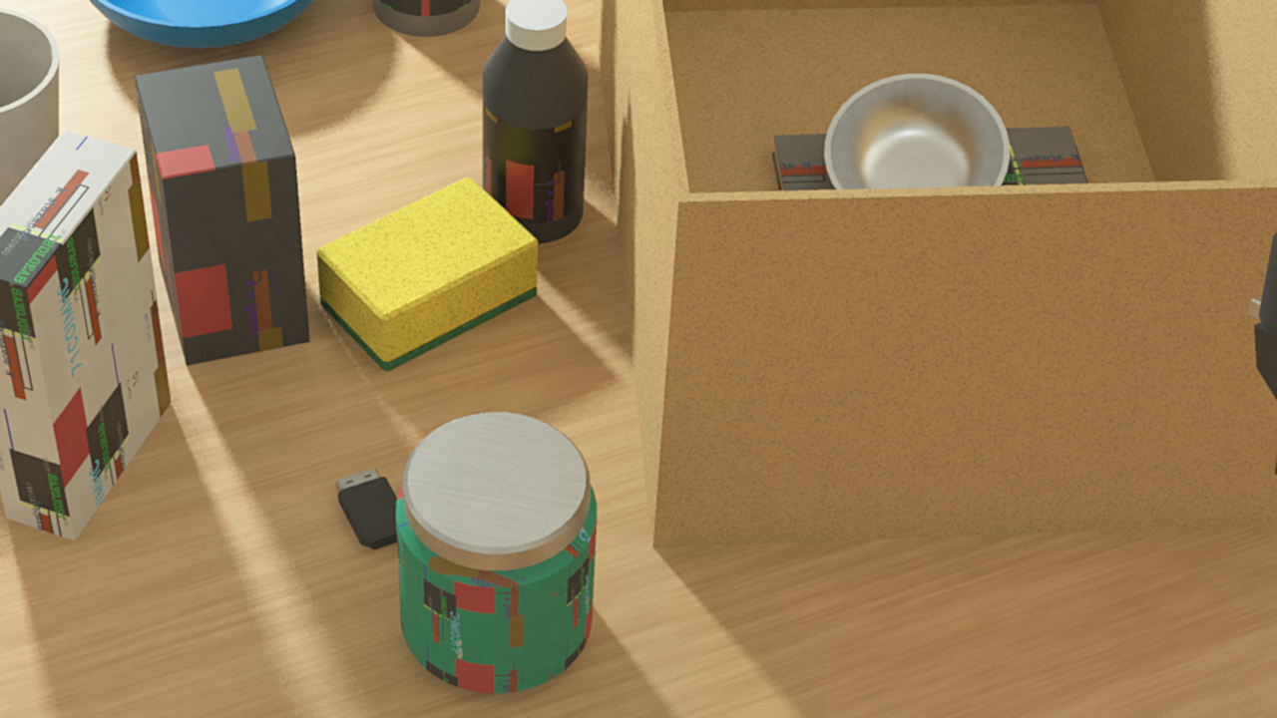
- the bottle at (536, 121) distance from viewpoint: 1241 mm.
- the point at (401, 578) distance from viewpoint: 1084 mm.
- the box at (76, 333) distance from viewpoint: 1090 mm.
- the sponge at (427, 273) distance from viewpoint: 1228 mm.
- the point at (635, 46) distance from viewpoint: 1180 mm.
- the plug at (369, 508) distance from viewpoint: 1161 mm.
